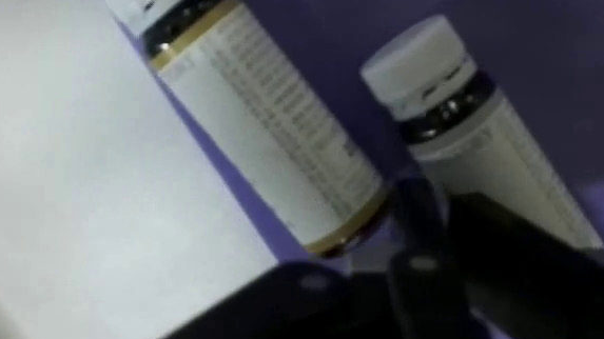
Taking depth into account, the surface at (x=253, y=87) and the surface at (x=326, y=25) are 1.0 inches apart.
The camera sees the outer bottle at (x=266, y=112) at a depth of 6.5 inches.
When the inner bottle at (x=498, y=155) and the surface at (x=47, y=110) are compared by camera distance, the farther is the surface at (x=47, y=110).
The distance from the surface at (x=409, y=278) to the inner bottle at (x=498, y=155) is 1.9 inches.
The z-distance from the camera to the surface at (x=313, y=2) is 6.9 inches.
